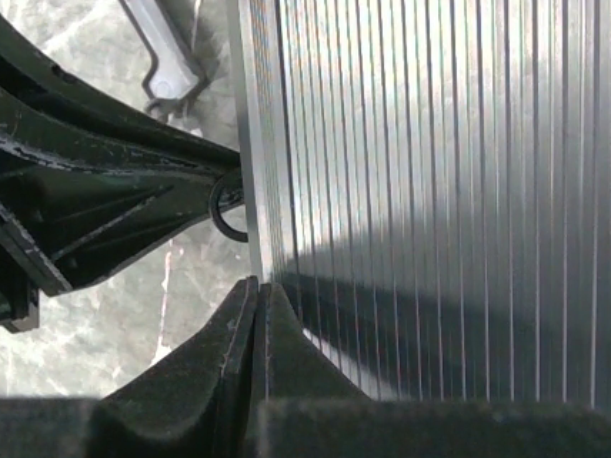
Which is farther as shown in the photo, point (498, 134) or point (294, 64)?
point (294, 64)

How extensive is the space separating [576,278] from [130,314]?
11.07 inches

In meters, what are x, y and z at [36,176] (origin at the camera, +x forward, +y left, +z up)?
(0.195, 0.087, 0.017)

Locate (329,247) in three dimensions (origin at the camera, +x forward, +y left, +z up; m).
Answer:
(0.141, -0.005, -0.004)

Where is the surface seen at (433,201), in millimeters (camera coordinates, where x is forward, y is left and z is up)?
(123, -25, 5)

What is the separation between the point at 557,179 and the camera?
108 mm

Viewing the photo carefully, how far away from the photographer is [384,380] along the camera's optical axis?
0.138 m

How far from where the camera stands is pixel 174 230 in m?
0.241

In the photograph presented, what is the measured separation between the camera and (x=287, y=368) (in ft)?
0.297

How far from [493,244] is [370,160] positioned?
3.1 centimetres

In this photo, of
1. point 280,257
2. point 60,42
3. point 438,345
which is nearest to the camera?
point 438,345

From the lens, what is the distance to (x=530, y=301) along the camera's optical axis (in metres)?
0.115

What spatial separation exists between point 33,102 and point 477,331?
0.153 metres

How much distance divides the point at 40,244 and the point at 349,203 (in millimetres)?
121

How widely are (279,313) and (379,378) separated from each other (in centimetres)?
3.4

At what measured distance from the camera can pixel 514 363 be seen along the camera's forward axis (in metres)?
0.119

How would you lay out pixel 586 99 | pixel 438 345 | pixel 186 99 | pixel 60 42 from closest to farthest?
1. pixel 586 99
2. pixel 438 345
3. pixel 186 99
4. pixel 60 42

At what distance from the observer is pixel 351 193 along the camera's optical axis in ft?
0.443

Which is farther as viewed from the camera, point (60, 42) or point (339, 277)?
point (60, 42)

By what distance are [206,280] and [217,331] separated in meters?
0.203

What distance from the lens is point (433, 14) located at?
11.6 cm

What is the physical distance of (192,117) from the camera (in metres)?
0.289
